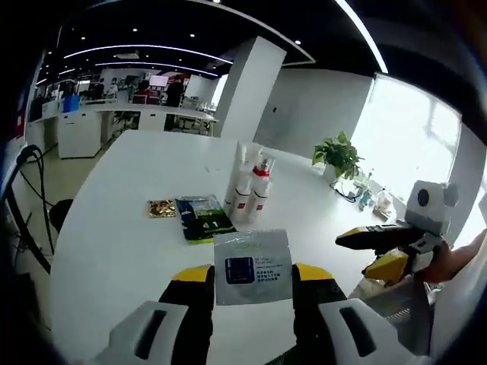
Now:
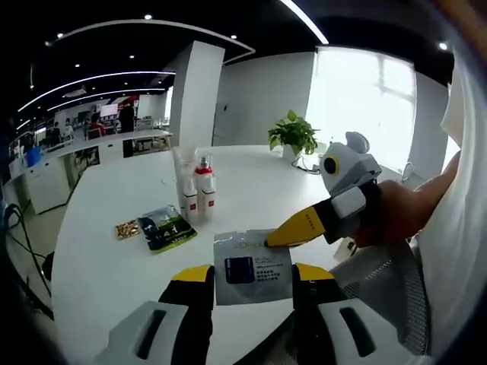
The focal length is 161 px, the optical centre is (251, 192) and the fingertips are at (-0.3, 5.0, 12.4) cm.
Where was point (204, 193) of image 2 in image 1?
[256, 195]
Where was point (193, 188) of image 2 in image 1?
[248, 188]
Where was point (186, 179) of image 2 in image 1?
[242, 177]
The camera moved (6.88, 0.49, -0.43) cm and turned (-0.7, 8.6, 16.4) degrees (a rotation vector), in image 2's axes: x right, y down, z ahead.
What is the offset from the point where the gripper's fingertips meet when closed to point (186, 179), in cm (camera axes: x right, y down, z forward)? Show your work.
Same point in image 1: (242, 177)
Lens distortion: too large to triangulate
Estimated depth ≈ 33.9 cm
Right of the camera ≈ -14.5 cm
Down from the camera ≈ -2.8 cm
From the fingertips = (right, down, depth) - fingertips = (-14.5, -2.8, 33.9) - (-0.3, 5.0, 12.4) = (-14.2, -7.8, 21.5) cm
Between the fingers? no
